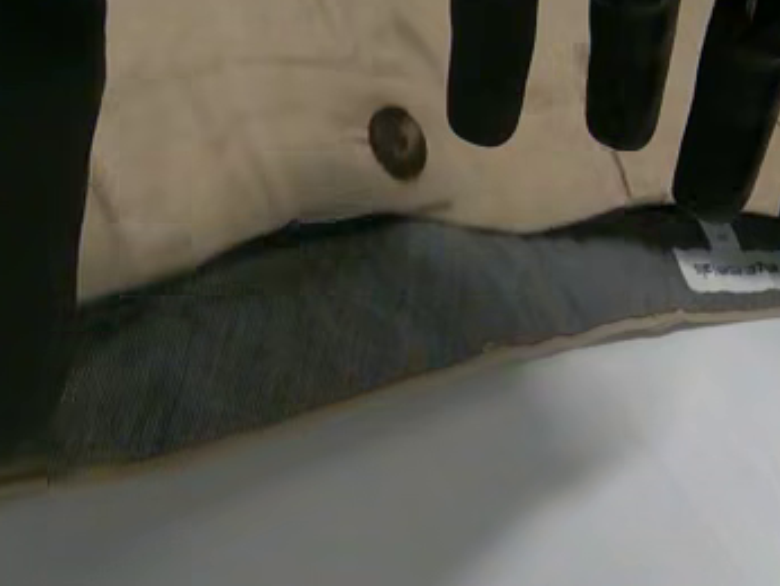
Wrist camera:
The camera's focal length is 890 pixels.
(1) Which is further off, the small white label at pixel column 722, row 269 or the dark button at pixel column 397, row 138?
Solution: The small white label.
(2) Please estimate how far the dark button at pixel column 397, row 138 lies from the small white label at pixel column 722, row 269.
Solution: About 5.2 inches.
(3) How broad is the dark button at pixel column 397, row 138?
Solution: About 0.7 inches.
